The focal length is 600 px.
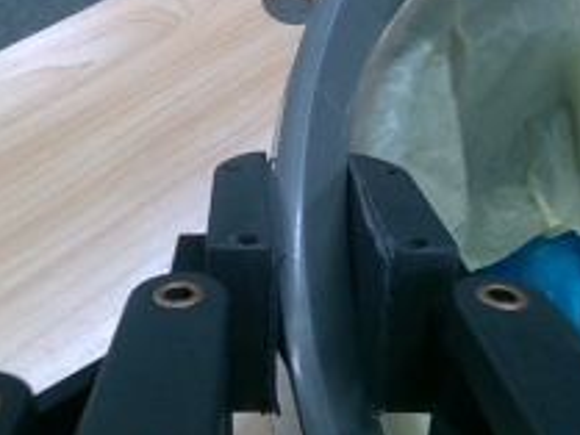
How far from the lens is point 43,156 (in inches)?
16.42

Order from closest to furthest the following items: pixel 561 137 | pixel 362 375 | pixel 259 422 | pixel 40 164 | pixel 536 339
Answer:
pixel 536 339 → pixel 362 375 → pixel 561 137 → pixel 259 422 → pixel 40 164

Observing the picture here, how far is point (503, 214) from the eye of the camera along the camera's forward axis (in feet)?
0.923

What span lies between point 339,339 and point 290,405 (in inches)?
0.48

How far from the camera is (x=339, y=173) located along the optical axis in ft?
0.337

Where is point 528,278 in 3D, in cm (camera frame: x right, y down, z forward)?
(11.0, 2.8, 28.1)

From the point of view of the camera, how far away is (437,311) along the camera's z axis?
0.083 meters

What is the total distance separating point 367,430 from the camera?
8.5 cm

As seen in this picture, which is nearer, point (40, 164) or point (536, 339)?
point (536, 339)

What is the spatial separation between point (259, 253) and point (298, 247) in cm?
1.3

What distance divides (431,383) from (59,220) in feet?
1.183

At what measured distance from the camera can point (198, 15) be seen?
493mm

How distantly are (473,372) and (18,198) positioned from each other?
39.1 centimetres

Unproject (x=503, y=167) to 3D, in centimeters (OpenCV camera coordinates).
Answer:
(9.3, -2.2, 26.5)

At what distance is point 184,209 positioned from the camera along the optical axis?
0.421 metres

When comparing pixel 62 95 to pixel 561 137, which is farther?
pixel 62 95

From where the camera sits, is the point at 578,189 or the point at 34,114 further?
the point at 34,114

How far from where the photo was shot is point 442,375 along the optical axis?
0.082 m

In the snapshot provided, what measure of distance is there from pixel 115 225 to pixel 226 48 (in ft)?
0.576

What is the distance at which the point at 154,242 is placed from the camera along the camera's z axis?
1.332 ft

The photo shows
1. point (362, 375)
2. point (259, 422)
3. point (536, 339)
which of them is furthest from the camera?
point (259, 422)

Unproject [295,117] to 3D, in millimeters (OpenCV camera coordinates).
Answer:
(1, -17, 102)

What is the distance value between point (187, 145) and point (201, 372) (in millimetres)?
391
